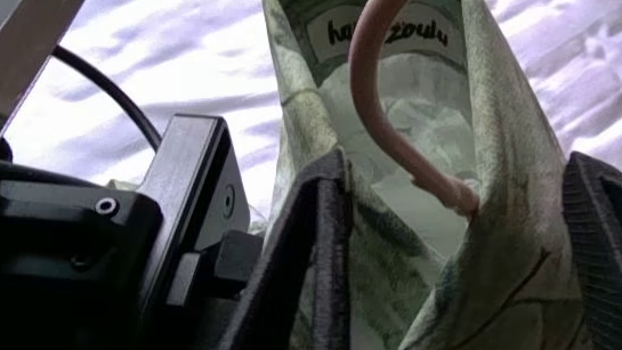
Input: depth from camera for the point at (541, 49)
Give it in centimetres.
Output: Approximately 60.8 centimetres
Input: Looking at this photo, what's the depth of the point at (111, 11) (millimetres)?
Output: Approximately 652 millimetres
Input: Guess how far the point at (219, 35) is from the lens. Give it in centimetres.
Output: Approximately 63.6 centimetres
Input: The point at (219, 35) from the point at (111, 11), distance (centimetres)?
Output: Approximately 9.6 centimetres
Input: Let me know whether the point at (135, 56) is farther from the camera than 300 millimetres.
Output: Yes
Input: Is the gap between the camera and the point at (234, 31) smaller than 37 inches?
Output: Yes
